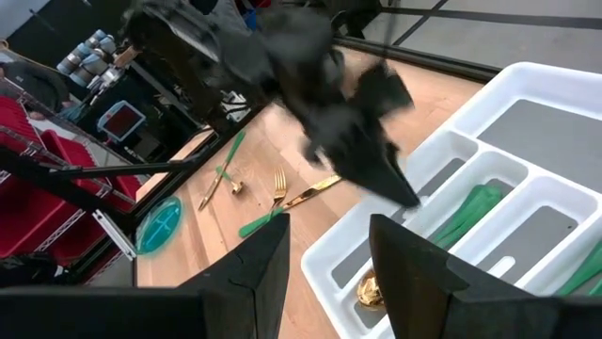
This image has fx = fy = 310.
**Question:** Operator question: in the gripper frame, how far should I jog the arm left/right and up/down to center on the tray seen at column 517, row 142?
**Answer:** 25.4cm right and 4.2cm down

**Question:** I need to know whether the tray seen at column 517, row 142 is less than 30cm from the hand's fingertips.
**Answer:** nope

